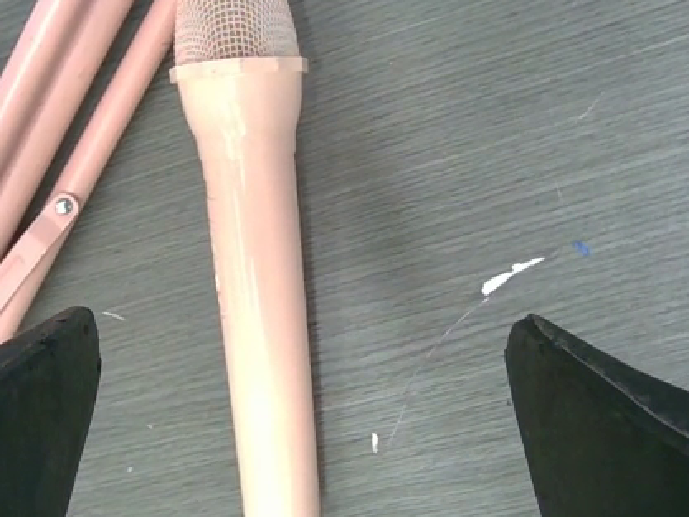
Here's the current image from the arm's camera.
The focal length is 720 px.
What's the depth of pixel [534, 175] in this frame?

Approximately 27.7 cm

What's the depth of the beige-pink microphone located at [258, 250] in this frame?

Approximately 25.9 cm

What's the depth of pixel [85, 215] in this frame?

Approximately 30.1 cm

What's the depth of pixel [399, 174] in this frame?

Approximately 28.3 cm

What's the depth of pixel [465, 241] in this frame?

Approximately 28.4 cm

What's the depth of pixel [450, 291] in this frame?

Approximately 28.8 cm

